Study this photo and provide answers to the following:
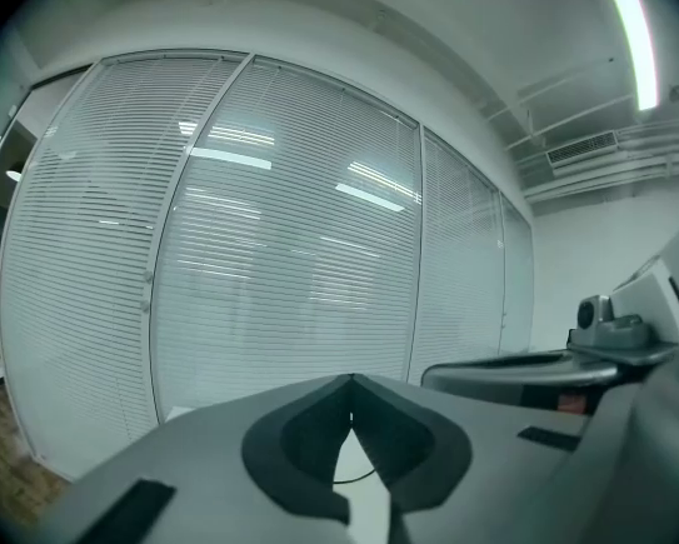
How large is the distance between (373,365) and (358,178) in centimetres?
83.4

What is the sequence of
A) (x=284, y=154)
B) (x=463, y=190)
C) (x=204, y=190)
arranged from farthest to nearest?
(x=463, y=190)
(x=284, y=154)
(x=204, y=190)

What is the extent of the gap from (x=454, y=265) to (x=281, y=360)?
1.016m

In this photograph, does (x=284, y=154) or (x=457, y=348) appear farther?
(x=457, y=348)

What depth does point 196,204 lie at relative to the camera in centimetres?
54.0

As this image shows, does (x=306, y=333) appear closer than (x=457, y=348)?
Yes

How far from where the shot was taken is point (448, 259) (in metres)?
0.960

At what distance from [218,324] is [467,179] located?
5.584 ft

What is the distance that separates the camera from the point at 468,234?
3.495 feet

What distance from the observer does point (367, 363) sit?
0.738 m

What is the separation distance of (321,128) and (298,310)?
0.802 m

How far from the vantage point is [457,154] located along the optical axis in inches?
43.94

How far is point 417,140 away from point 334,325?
115.5 centimetres

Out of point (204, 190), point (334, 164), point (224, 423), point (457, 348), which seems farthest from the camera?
point (457, 348)

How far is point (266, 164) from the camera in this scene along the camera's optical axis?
0.642 metres

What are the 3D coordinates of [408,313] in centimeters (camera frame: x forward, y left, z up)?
(83.8, -32.7, -19.5)

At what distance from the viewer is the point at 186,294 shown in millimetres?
515

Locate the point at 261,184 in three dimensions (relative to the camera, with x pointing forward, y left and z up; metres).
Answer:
(0.633, 0.284, 0.322)

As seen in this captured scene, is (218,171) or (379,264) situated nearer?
(218,171)

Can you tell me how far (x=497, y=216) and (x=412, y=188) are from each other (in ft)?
3.392

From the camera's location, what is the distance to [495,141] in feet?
4.731

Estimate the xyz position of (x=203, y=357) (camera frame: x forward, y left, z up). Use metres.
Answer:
(0.515, 0.461, -0.277)

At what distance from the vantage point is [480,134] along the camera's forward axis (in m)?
1.313
